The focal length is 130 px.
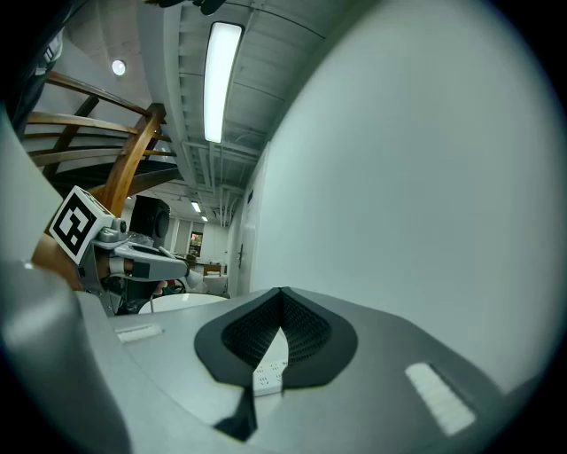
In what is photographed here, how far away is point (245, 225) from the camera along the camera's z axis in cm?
163.3

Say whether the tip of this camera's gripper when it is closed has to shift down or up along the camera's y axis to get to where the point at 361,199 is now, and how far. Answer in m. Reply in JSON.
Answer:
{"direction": "up", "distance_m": 0.105}

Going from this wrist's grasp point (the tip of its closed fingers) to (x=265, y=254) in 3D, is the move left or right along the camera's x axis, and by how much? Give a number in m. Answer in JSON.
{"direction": "left", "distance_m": 0.087}

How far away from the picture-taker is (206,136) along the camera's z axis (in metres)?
1.182

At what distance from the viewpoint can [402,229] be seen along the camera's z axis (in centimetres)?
18.2

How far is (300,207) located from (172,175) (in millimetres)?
2334

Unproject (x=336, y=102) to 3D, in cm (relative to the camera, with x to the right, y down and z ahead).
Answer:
(19.9, -43.4, 36.5)

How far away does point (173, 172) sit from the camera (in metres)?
1.767

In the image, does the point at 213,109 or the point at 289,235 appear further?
the point at 213,109

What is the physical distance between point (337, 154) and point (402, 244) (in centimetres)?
29.9

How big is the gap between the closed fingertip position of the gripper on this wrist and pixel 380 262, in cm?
21.9

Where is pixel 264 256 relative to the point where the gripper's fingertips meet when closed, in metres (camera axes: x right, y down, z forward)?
(-0.094, 0.155, 0.712)

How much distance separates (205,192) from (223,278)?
218.9 cm

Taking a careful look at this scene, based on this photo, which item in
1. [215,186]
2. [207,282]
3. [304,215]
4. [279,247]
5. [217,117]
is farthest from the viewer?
[207,282]

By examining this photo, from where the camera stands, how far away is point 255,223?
1140 millimetres

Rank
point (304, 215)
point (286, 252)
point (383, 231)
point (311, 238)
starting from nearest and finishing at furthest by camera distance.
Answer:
point (383, 231), point (311, 238), point (304, 215), point (286, 252)

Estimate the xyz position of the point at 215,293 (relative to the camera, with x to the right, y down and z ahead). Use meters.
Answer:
(-1.666, 1.792, 3.030)

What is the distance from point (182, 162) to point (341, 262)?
96.69 inches

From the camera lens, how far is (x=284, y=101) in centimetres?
99.8

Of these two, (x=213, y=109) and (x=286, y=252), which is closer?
(x=286, y=252)

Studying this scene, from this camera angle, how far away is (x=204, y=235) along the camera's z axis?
3.847m

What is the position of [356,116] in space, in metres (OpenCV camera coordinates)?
(0.212, -0.298, 0.287)

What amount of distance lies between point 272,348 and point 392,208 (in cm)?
55.4

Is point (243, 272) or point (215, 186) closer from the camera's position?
point (243, 272)

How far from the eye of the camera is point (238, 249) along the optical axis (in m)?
1.851

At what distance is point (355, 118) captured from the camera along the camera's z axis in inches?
11.46

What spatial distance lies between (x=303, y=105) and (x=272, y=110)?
31.20 inches
